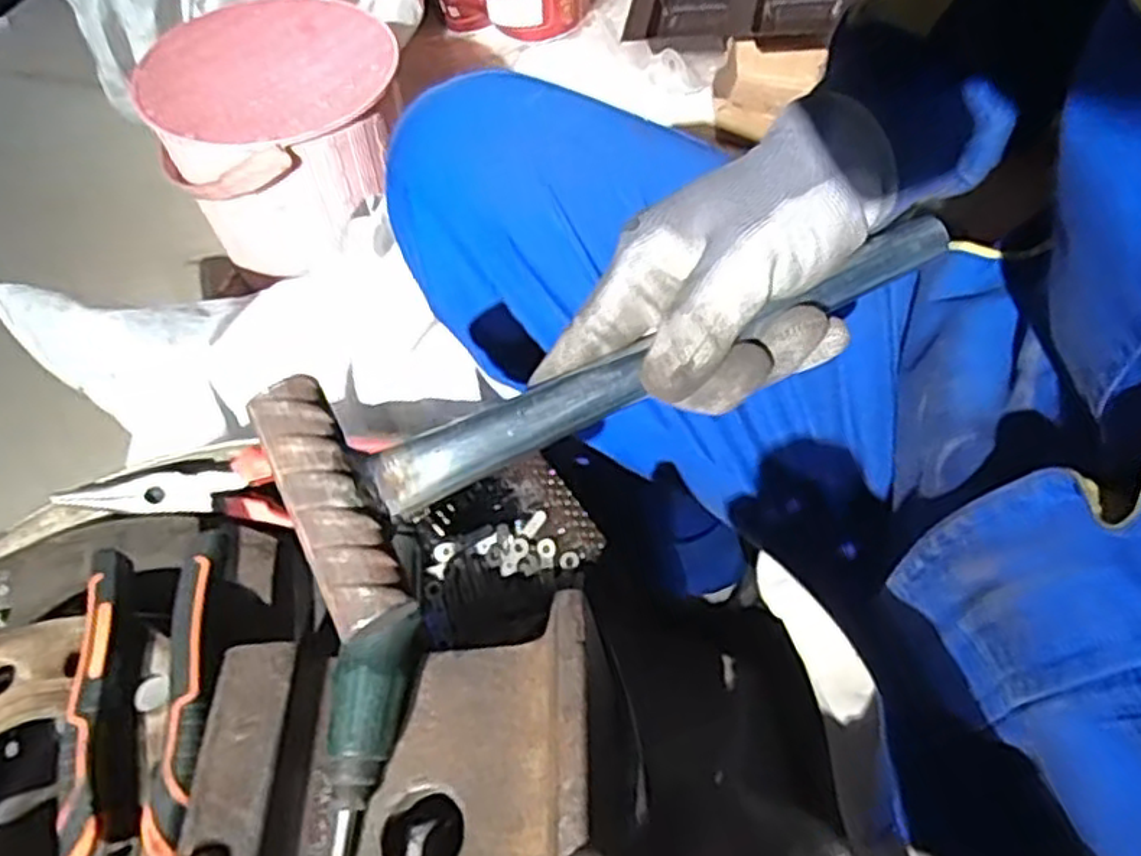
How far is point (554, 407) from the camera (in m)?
0.288
